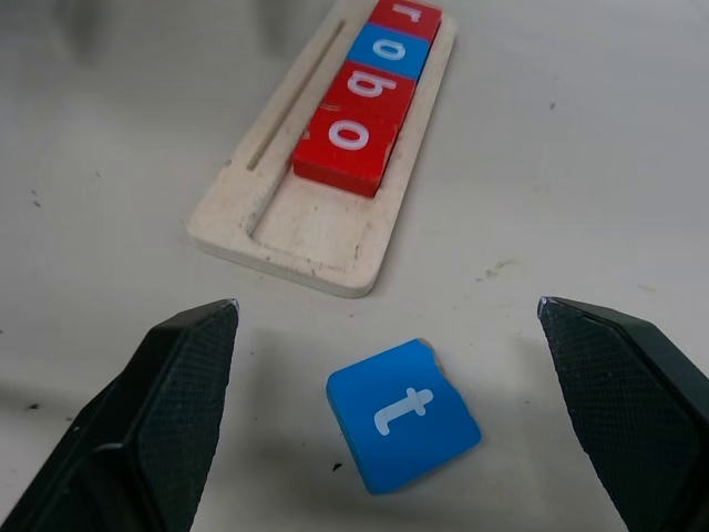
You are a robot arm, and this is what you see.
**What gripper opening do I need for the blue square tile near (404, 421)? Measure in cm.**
I'd estimate 3.2 centimetres.

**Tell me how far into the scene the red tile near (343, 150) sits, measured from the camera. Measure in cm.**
Depth: 15.7 centimetres.

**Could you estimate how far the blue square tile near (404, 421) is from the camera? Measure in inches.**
4.4 inches or so.

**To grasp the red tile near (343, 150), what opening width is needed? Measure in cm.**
It measures about 3.2 centimetres.

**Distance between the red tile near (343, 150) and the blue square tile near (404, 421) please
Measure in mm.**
Estimated: 95 millimetres.

